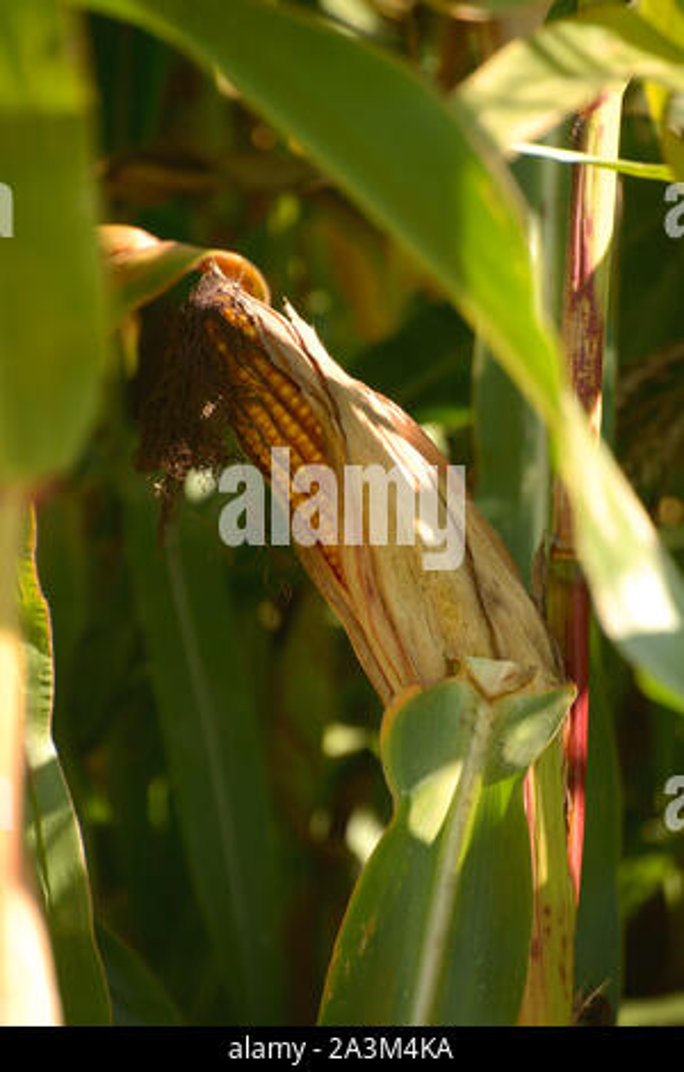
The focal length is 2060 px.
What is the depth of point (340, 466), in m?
0.664
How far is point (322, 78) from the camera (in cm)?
52.3
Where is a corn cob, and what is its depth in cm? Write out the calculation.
Pixel: (338, 436)
Edge pixels: (201, 281), (530, 687)
Span in pixels = sqrt((530 - 201)^2 + (687 - 281)^2) = 523 px
True span ≈ 16.9 cm
Distance = focal length * true span / span in pixels = 2060 * 16.9 / 523 = 66.6 cm
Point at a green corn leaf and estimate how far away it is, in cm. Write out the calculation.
Pixel: (213, 746)
Edge pixels: (144, 486), (263, 1020)
Span in pixels = sqrt((263 - 144)^2 + (1020 - 486)^2) = 547 px
True span ≈ 26.2 cm
Distance = focal length * true span / span in pixels = 2060 * 26.2 / 547 = 98.7 cm
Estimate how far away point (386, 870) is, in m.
0.643
